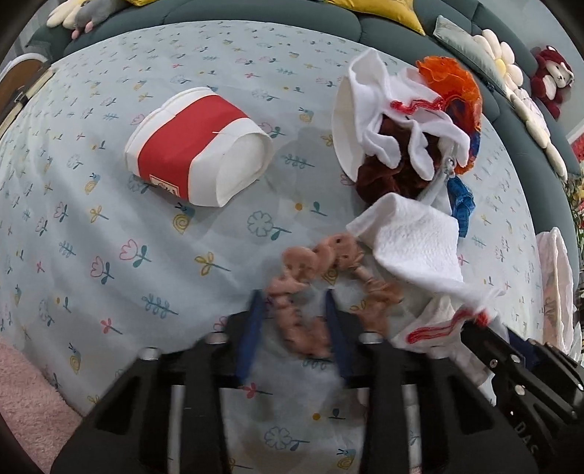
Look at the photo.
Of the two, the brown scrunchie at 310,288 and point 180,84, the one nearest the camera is the brown scrunchie at 310,288.
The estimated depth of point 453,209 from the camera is 172 mm.
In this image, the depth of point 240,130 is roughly 108 mm.
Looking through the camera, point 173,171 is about 110 mm away.
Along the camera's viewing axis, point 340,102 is 152 mm out.
